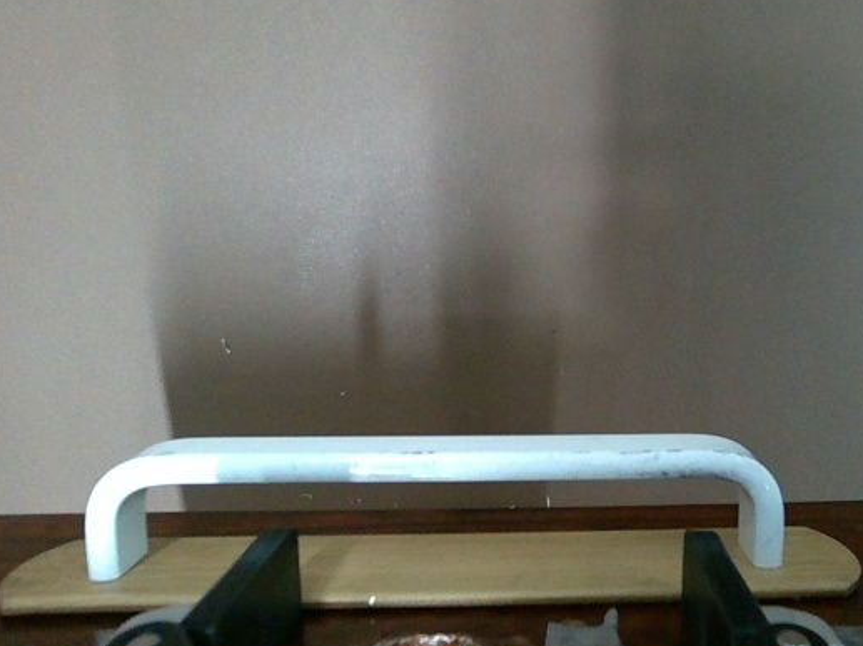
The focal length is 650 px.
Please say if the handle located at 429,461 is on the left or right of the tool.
left
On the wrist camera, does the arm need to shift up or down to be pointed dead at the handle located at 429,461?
up
